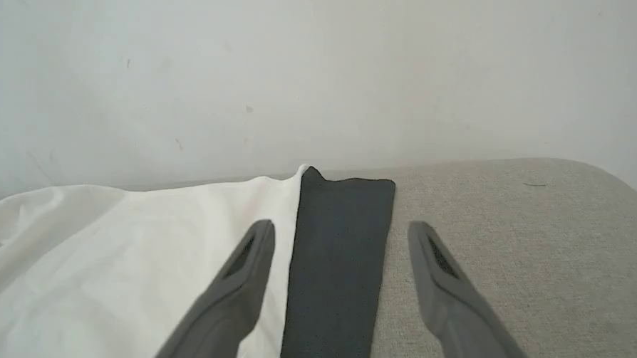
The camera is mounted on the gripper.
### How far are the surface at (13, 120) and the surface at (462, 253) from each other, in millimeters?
Around 684 mm.

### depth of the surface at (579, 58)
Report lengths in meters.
Around 0.439 m.

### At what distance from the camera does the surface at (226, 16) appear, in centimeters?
Around 46.0 cm.

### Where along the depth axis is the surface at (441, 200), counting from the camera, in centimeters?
Around 33.2 cm.

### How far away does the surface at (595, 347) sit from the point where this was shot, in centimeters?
Around 18.6 cm.

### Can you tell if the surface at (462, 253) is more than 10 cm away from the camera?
Yes.

